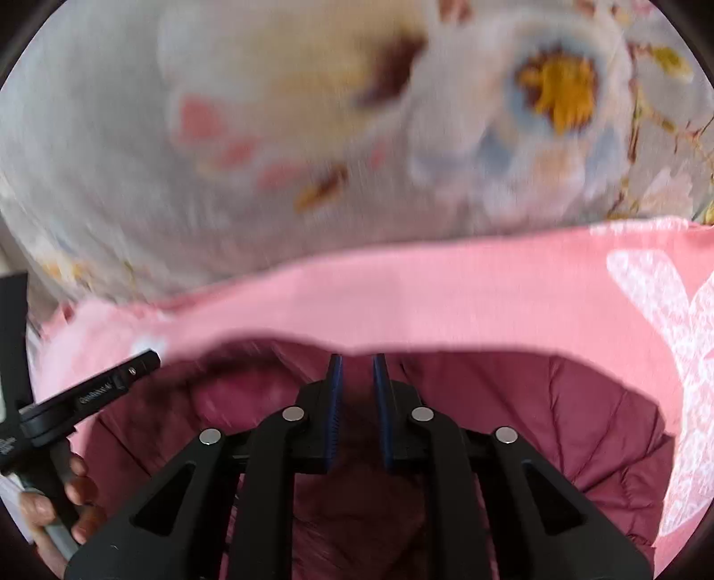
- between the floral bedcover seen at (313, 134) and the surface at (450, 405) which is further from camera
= floral bedcover seen at (313, 134)
